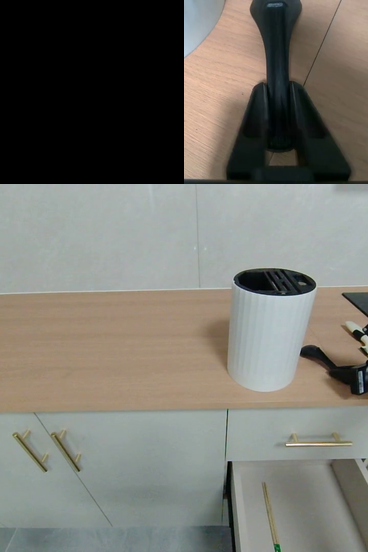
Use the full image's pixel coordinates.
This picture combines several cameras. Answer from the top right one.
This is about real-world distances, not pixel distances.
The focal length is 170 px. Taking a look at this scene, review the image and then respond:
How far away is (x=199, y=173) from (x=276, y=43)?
118mm

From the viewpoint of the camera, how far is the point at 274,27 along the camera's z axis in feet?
0.460

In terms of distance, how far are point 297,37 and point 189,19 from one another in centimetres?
9.7

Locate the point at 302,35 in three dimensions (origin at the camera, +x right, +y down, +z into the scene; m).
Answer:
(0.023, -0.049, 0.147)

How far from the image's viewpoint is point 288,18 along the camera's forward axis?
0.469 feet

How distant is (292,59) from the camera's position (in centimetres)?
14.2

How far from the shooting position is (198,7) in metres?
0.144

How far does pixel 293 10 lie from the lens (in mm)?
146

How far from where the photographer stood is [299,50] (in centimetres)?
14.3

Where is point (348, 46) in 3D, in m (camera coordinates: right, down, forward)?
(0.059, -0.037, 0.140)

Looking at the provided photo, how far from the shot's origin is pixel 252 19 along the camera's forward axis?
159mm

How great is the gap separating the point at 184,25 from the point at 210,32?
0.077ft

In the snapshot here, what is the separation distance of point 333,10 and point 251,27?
0.075 m

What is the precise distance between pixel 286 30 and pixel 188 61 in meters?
0.094

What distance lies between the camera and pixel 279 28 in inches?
5.51

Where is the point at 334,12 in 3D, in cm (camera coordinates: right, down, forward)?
(5.2, -7.1, 15.2)

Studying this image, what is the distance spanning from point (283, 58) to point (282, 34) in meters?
0.021

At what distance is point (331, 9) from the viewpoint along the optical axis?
5.99 inches
